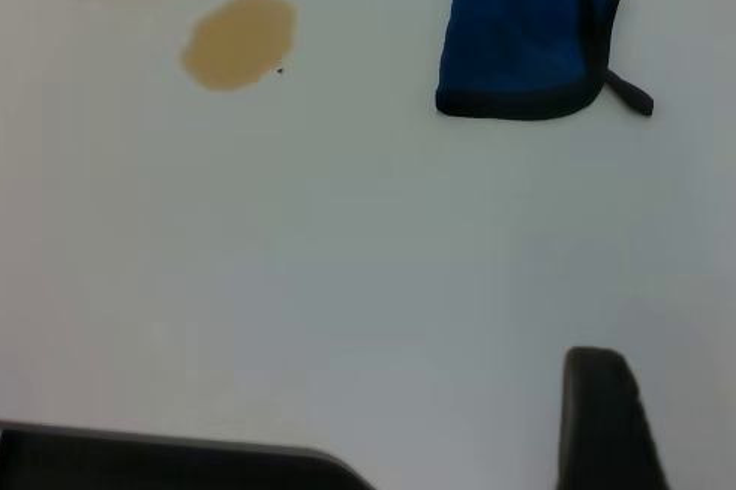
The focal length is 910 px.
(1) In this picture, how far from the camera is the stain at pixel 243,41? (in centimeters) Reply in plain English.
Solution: Along the camera's viewing axis, the stain at pixel 243,41 is 62.3 centimeters out.
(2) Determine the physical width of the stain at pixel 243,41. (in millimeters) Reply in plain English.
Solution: To grasp the stain at pixel 243,41, the gripper must open about 85 millimeters.
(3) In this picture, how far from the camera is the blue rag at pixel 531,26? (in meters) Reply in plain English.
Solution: From the lens, the blue rag at pixel 531,26 is about 0.596 meters away.
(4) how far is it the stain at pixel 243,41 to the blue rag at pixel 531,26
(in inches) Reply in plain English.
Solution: The actual distance between the stain at pixel 243,41 and the blue rag at pixel 531,26 is close to 7.7 inches.
